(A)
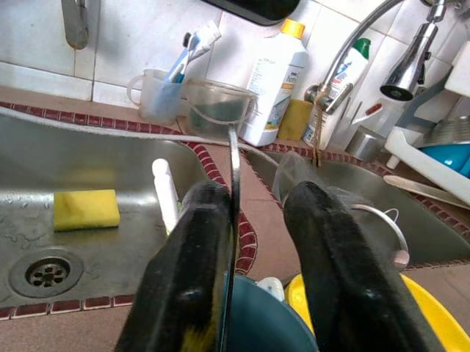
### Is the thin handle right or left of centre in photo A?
Left

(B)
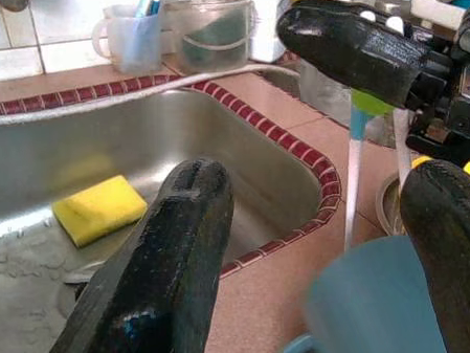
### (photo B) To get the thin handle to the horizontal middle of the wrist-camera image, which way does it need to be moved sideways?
Left

